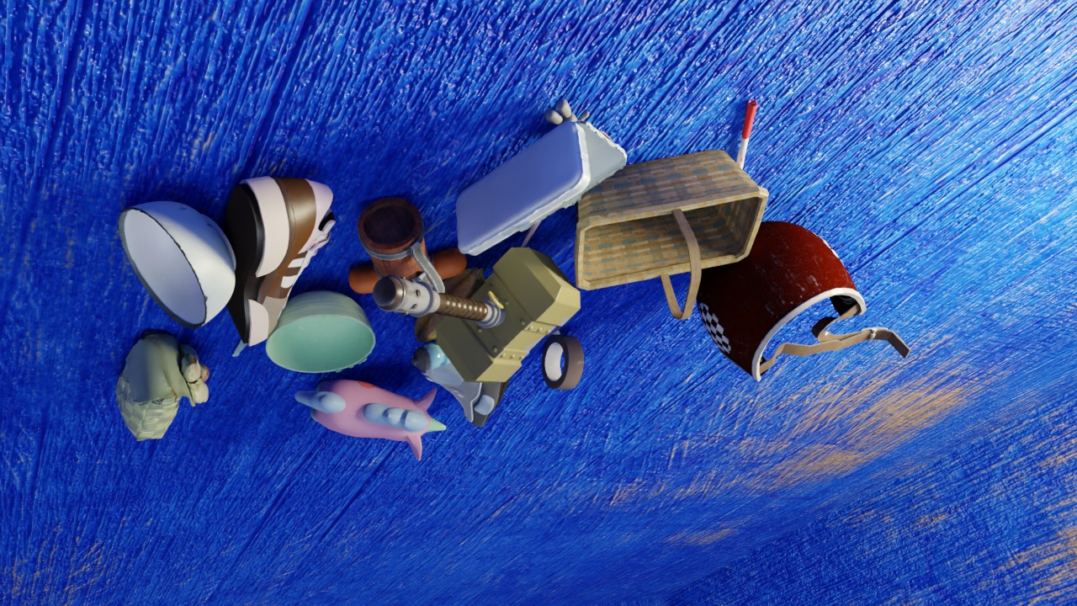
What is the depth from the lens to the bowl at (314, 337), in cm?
110.3
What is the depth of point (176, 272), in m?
0.863
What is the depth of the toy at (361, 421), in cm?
127.9
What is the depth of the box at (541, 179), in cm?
92.5
